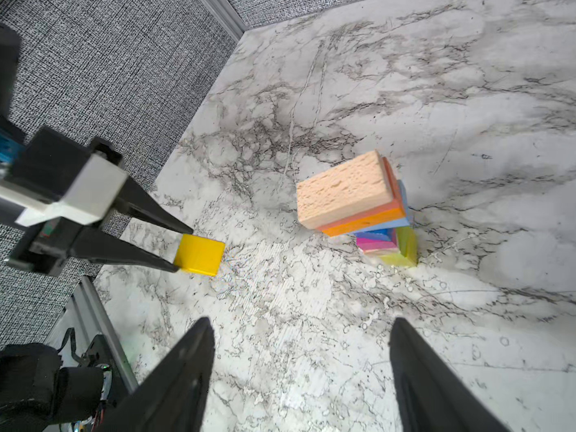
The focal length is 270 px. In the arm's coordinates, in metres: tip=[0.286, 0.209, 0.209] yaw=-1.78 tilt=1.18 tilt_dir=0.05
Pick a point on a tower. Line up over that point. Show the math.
Tower: pixel (365, 220)
Going straight down, the gripper lands at: (424, 365)
Offset right in the picture ≈ 0.006 m, after correcting for the viewing angle (in raw pixels, the point is left of the landing spot)
Offset up in the picture ≈ 0.071 m
Picture right, in the arm's axes = (cos(yaw), sin(yaw)) = (cos(-1.78), sin(-1.78)) = (-0.208, -0.978)
Picture up, in the arm's axes = (-sin(yaw), cos(yaw)) = (0.978, -0.208)
Move = offset right · picture right + offset up · picture up = 0.006 · (-0.208, -0.978) + 0.071 · (0.978, -0.208) = (0.068, -0.021) m
New position = tip + move = (0.286, 0.209) + (0.068, -0.021) = (0.354, 0.188) m
Distance to move = √(0.068² + (-0.021)²) = 0.071 m
Already lined up (within 0.02 m)? 0.071 ≥ 0.02, so no
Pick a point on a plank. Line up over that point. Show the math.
Plank: pixel (342, 190)
Going straight down, the gripper lands at: (424, 365)
Offset right in the picture ≈ 0.004 m
Offset up in the picture ≈ 0.078 m
Picture right, in the arm's axes = (cos(yaw), sin(yaw)) = (cos(-1.78), sin(-1.78)) = (-0.208, -0.978)
Picture up, in the arm's axes = (-sin(yaw), cos(yaw)) = (0.978, -0.208)
Move = offset right · picture right + offset up · picture up = 0.004 · (-0.208, -0.978) + 0.078 · (0.978, -0.208) = (0.075, -0.020) m
New position = tip + move = (0.286, 0.209) + (0.075, -0.020) = (0.361, 0.189) m
Distance to move = √(0.075² + (-0.020)²) = 0.078 m
Already lined up (within 0.02 m)? 0.078 ≥ 0.02, so no
